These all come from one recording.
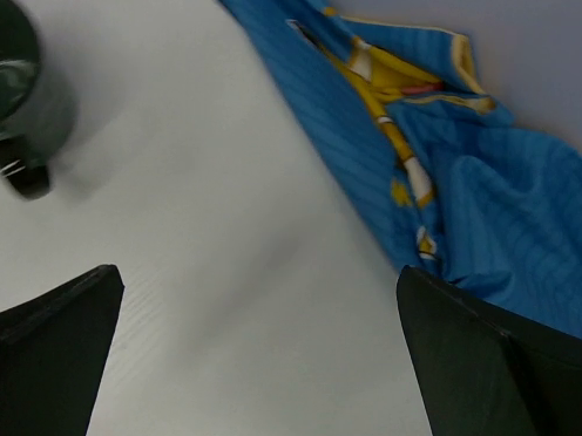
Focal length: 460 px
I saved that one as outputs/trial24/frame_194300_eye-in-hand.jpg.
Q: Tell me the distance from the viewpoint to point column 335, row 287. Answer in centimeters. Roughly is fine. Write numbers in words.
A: Thirty-three centimetres
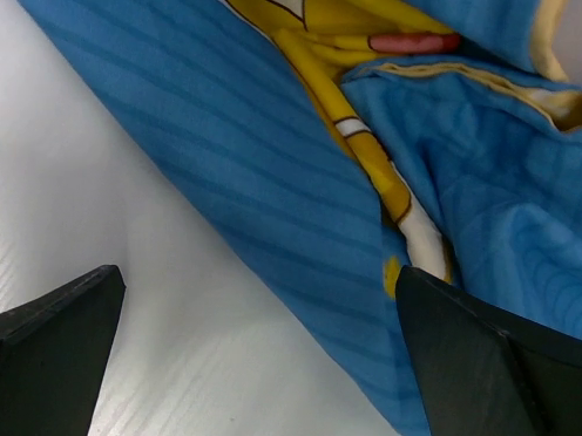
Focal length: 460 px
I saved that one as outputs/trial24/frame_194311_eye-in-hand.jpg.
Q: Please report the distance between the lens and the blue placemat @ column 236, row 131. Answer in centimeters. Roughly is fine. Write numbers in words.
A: Fifteen centimetres
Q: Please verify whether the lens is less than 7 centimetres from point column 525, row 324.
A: No
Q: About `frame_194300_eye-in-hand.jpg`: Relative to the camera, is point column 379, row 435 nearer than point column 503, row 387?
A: No
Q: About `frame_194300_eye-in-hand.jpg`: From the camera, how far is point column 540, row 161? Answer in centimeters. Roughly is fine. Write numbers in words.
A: Thirty-two centimetres
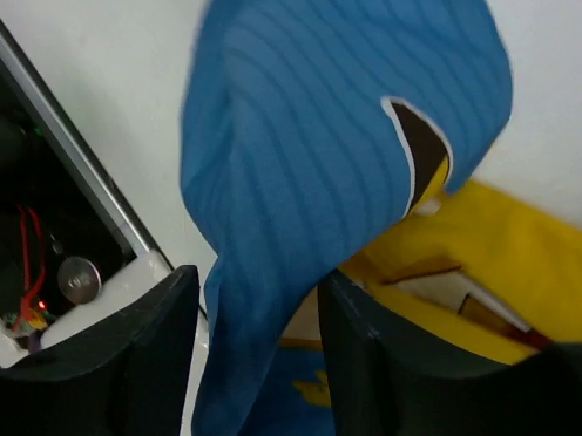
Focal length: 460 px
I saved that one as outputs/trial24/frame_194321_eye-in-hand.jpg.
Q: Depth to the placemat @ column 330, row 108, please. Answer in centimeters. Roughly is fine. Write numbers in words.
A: Sixteen centimetres
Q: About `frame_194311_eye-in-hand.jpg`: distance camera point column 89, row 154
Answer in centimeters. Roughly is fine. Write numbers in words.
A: Fourteen centimetres
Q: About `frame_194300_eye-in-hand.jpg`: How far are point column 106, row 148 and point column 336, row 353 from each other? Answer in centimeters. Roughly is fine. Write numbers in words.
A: Twenty-one centimetres
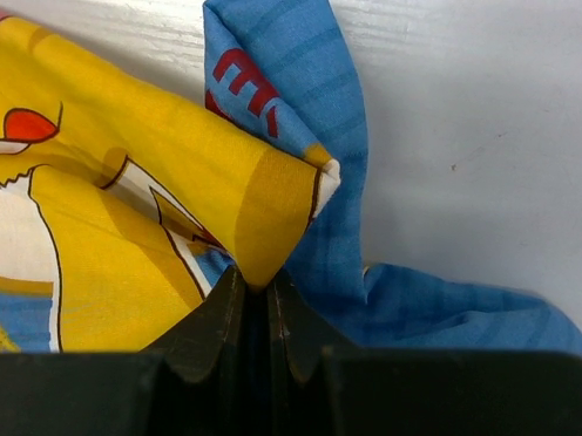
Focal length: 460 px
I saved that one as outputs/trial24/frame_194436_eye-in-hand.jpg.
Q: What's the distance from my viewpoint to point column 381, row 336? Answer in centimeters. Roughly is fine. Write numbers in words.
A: Sixteen centimetres
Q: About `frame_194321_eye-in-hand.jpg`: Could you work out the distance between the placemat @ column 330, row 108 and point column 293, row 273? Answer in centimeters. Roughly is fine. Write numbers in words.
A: Six centimetres
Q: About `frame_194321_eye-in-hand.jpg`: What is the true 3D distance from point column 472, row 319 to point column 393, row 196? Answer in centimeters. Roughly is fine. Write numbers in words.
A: Ten centimetres
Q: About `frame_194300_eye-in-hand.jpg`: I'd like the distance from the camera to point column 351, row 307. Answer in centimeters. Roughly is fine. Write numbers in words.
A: Thirty-three centimetres
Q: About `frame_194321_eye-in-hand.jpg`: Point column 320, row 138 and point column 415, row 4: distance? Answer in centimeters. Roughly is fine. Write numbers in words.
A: Nine centimetres
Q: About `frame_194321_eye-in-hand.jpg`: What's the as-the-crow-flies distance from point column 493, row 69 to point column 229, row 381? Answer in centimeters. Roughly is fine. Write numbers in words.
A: Seventeen centimetres
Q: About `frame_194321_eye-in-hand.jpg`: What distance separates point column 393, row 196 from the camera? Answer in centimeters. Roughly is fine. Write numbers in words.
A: Fifteen centimetres
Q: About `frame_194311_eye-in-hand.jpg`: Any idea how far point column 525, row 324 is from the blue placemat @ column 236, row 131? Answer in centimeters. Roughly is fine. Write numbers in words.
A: Ten centimetres
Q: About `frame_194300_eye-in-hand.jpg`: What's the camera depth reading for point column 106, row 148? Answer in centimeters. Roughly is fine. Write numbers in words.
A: Thirty-one centimetres
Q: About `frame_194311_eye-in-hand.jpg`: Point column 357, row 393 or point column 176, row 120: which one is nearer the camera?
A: Point column 176, row 120
